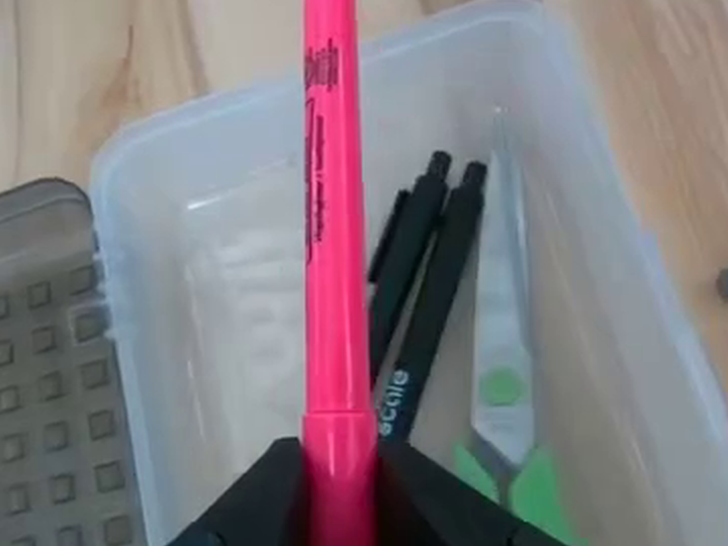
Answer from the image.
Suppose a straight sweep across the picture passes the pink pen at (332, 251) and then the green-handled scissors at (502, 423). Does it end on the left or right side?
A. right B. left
A. right
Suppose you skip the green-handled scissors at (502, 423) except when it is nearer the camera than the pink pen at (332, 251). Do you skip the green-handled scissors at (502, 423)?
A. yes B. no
A. yes
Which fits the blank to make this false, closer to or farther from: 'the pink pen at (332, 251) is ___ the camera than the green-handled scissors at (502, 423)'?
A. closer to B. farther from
B. farther from
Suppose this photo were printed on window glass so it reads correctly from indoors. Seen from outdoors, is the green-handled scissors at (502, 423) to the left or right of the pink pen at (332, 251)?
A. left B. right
A. left
